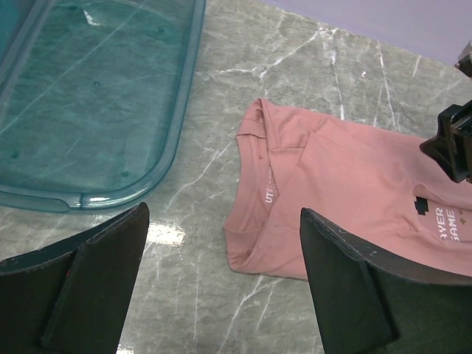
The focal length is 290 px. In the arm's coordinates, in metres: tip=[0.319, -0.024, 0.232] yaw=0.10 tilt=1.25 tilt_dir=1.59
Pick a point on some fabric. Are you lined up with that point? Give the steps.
Fabric: at (364, 176)
Where the gripper would land if it went straight down: (187, 255)
Gap right in the picture ≈ 0.251 m
Gap up in the picture ≈ 0.120 m
Picture right, in the arm's axes = (cos(yaw), sin(yaw)) = (cos(0.10), sin(0.10)) = (0.995, 0.100)
Picture up, in the arm's axes = (-sin(yaw), cos(yaw)) = (-0.100, 0.995)
Move = gap right × picture right + gap up × picture up = 0.251 × (0.995, 0.100) + 0.120 × (-0.100, 0.995) = (0.238, 0.144) m
New position = tip + move = (0.319, -0.024) + (0.238, 0.144) = (0.557, 0.120) m
Length of the move = √(0.238² + 0.144²) = 0.278 m
Lined up (within 0.02 m)? 0.278 ≥ 0.02, so no
